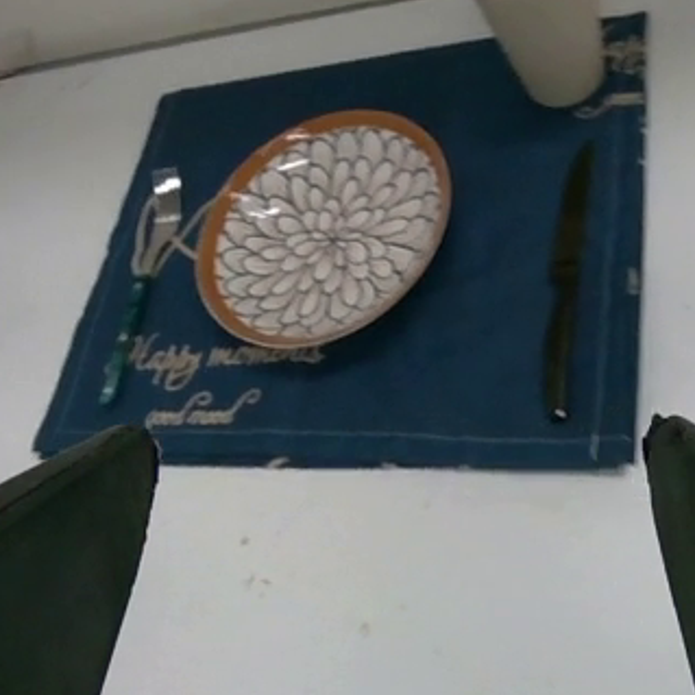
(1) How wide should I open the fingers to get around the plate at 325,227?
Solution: roughly 20.4 centimetres
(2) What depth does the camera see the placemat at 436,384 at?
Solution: roughly 57.3 centimetres
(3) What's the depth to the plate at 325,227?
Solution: roughly 66.4 centimetres
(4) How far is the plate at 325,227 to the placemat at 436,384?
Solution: roughly 16.9 centimetres
